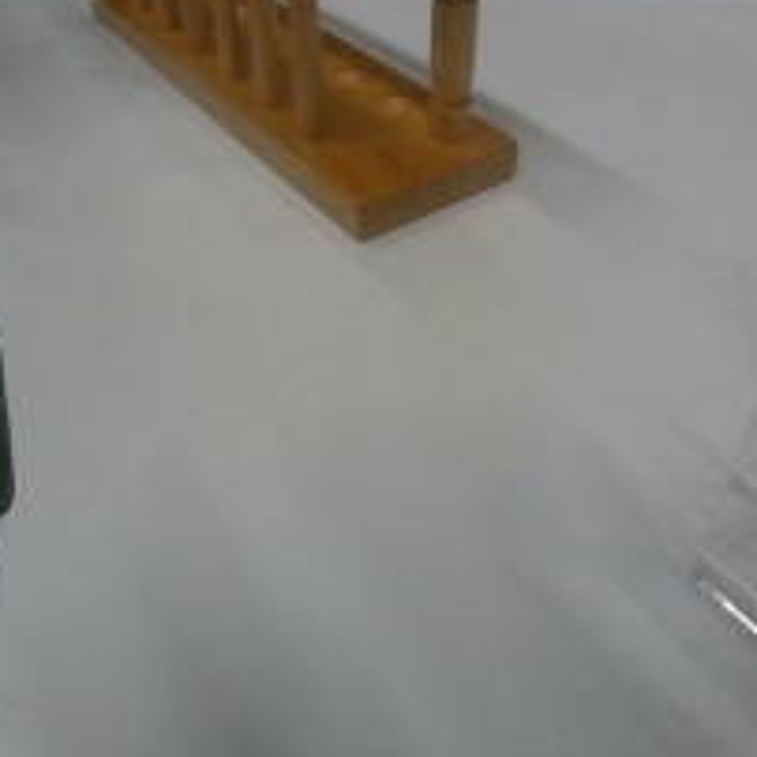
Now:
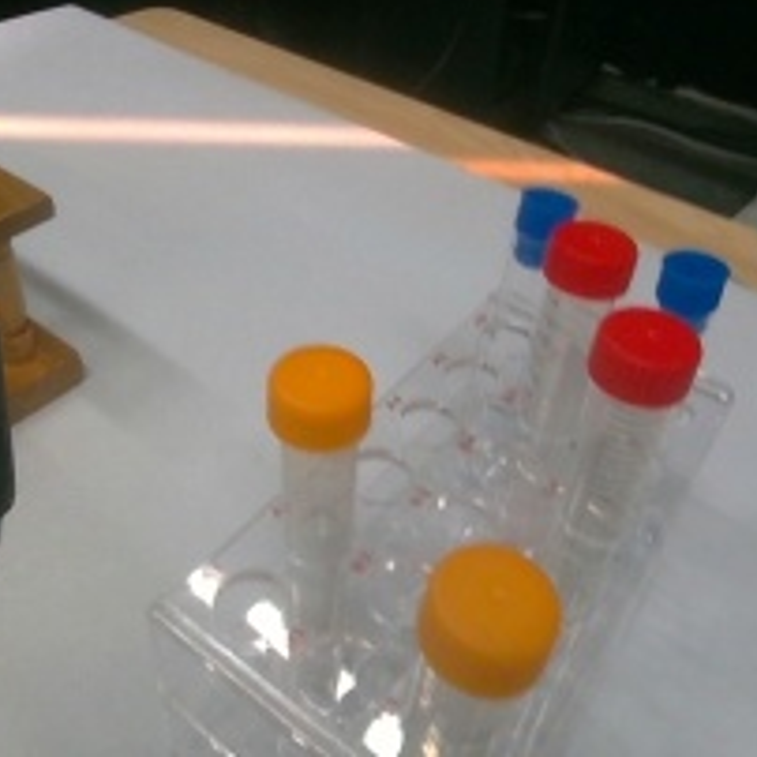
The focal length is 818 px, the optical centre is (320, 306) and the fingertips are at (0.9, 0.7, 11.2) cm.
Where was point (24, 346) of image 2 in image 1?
[462, 122]
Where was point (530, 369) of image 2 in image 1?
out of view
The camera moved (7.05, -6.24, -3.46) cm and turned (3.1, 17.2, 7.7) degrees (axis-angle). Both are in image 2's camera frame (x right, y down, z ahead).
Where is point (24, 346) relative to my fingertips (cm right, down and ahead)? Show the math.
In image 1: (462, 122)
Lens distortion: small
Corrected for the turn = (462, 122) rotated by (-3.1, -17.2, -7.7) degrees = (192, 168)
Parallax in y = 168 - 346 = -178 px
Pixels from centre = 168 - 306 = -138 px
Depth = (focal length * move down - pixels from centre * move ahead) / parallax = (818 * (-6.24) - (-138) * (-3.46)) / (-178) = (-5104.32 - 477.48) / (-178) = -5581.8 / (-178) = 31.4 cm
Right of the camera = (x - centre x) * depth / focal length = (24 - 320) * 31.4 / 818 = -11.4 cm
Down from the camera = (y - centre y) * depth / focal length = (346 - 306) * 31.4 / 818 = 1.5 cm
From the fingertips = (right, down, depth) - fingertips = (-11.4, 1.5, 31.4) - (0.9, 0.7, 11.2) = (-12.3, 0.8, 20.2) cm
Between the fingers? no
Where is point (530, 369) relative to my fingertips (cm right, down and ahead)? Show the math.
In image 1: out of view, so can't triangulate
Estimated depth ≈ 22.3 cm
Right of the camera = (x - centre x) * depth / focal length = (530 - 320) * 22.3 / 818 = 5.7 cm
Down from the camera = (y - centre y) * depth / focal length = (369 - 306) * 22.3 / 818 = 1.7 cm
From the fingertips = (right, down, depth) - fingertips = (5.7, 1.7, 22.3) - (0.9, 0.7, 11.2) = (4.8, 1.0, 11.1) cm
Between the fingers? no
